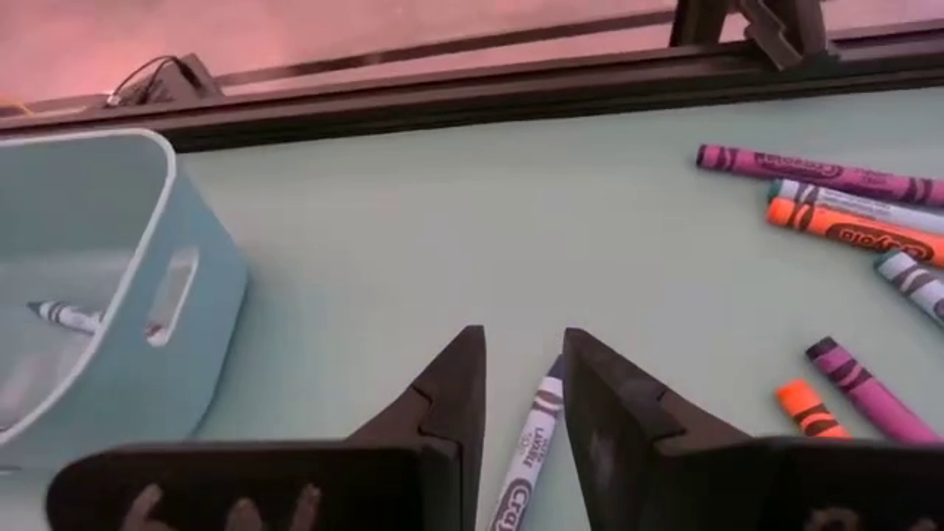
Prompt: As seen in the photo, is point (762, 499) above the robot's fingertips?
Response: No.

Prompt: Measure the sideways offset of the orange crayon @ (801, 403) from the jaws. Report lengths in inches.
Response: 3.2 in right to line up with the orange crayon @ (801, 403).

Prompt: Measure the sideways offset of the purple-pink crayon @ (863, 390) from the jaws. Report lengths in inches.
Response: 3.8 in right to line up with the purple-pink crayon @ (863, 390).

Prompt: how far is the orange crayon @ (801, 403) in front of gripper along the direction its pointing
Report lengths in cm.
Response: 1.7 cm forward.

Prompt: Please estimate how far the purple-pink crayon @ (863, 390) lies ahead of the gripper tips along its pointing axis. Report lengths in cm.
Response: The purple-pink crayon @ (863, 390): 1.7 cm.

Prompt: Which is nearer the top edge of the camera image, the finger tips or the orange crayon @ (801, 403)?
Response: The finger tips are nearer the top of the camera image than the orange crayon @ (801, 403).

